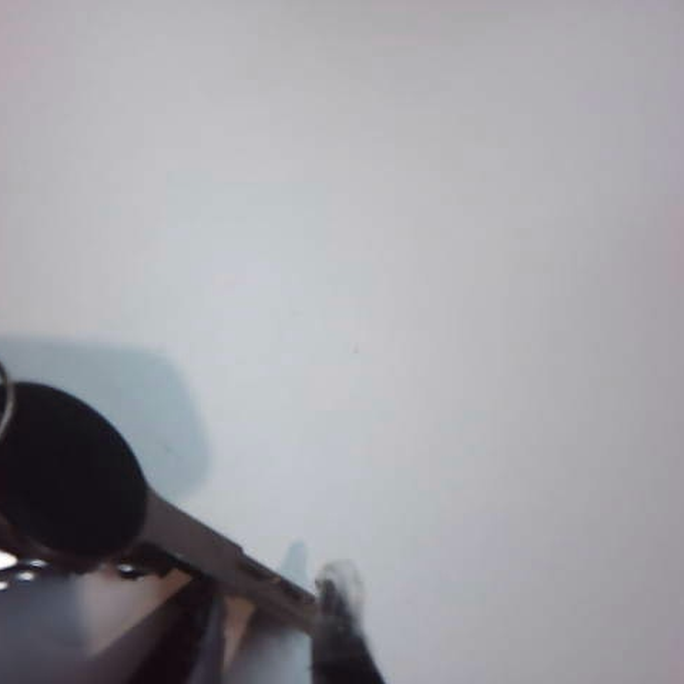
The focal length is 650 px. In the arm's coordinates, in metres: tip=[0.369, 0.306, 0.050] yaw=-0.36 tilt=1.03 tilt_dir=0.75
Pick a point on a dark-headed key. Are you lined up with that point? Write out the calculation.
Dark-headed key: at (53, 473)
Spot straight below the gripper: (236, 588)
Offset right in the image ≈ -0.032 m
Offset up in the image ≈ 0.015 m
Image right, in the arm's axes = (cos(yaw), sin(yaw)) = (cos(-0.36), sin(-0.36)) = (0.936, -0.352)
Image up, in the arm's axes = (-sin(yaw), cos(yaw)) = (0.352, 0.936)
Move = offset right × image right + offset up × image up = -0.032 × (0.936, -0.352) + 0.015 × (0.352, 0.936) = (-0.025, 0.025) m
Goal = tip + move = (0.369, 0.306) + (-0.025, 0.025) = (0.344, 0.331) m
Distance to move = √((-0.025)² + 0.025²) = 0.035 m
Lined up (within 0.02 m)? 0.035 ≥ 0.02, so no
